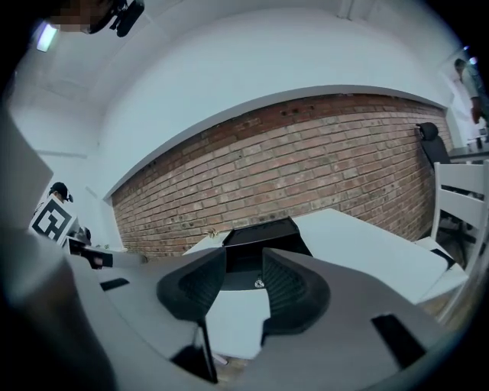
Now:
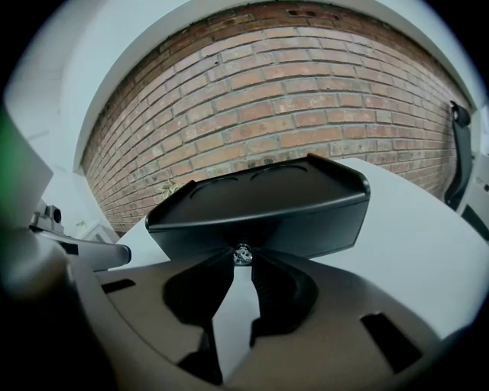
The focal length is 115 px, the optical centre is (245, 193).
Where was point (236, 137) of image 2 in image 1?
[252, 202]
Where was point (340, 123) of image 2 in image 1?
[316, 188]
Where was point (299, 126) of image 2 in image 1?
[289, 195]
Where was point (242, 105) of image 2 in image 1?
[256, 184]
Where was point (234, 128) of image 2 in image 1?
[251, 197]
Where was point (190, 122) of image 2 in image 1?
[224, 191]
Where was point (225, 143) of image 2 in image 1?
[246, 206]
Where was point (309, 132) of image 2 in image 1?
[295, 197]
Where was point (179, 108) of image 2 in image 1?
[216, 182]
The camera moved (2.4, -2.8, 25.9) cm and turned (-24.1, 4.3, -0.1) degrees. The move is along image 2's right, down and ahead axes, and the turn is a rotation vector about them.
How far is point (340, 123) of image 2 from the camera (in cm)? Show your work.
Same point in image 1: (316, 188)
Lens distortion: too large to triangulate
Estimated depth ≈ 29.4 cm
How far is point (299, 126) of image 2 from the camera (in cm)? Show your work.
Same point in image 1: (289, 195)
Lens distortion: too large to triangulate
Estimated depth ≈ 32.9 cm
